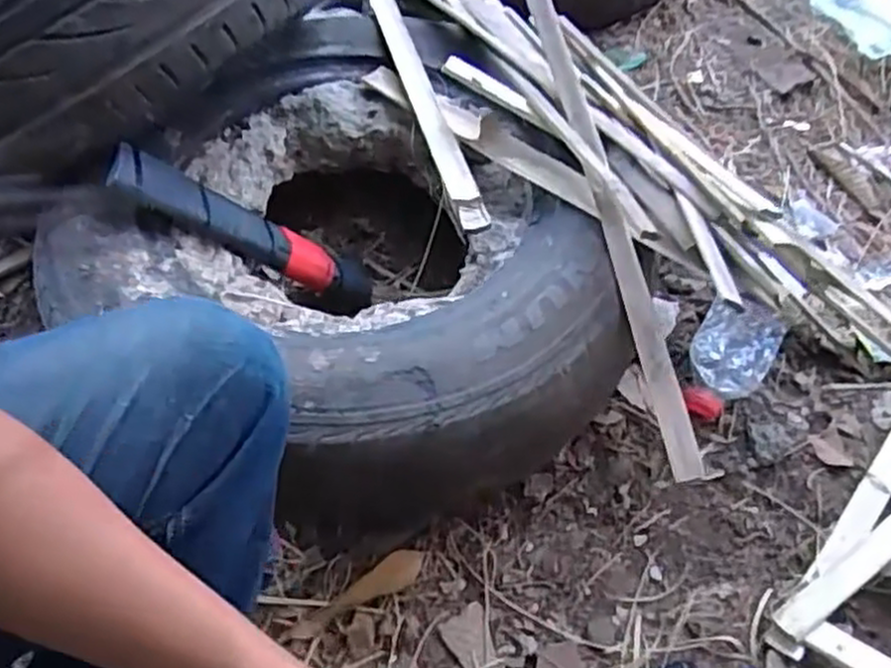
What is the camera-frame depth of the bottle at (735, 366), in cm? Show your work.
Edges: (756, 302), (698, 417)
Physical size across the view: about 13.9 cm
Size in pixels = sqrt((756 - 698)^2 + (417 - 302)^2) = 129 px
Focal length: about 770 px
Distance = focal length * physical size / size in pixels = 770 * 13.9 / 129 = 83.0 cm
